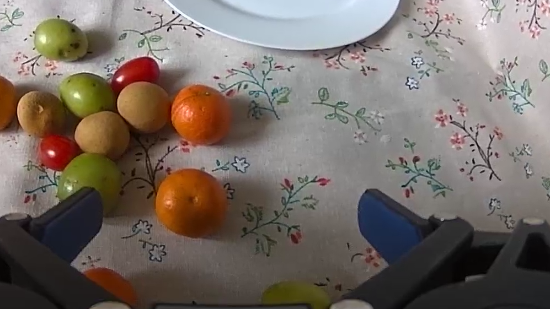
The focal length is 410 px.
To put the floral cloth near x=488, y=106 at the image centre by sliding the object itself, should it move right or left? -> left
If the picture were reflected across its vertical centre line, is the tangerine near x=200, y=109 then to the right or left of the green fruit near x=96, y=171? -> left
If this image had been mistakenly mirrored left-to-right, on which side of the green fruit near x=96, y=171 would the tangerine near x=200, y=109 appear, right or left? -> left
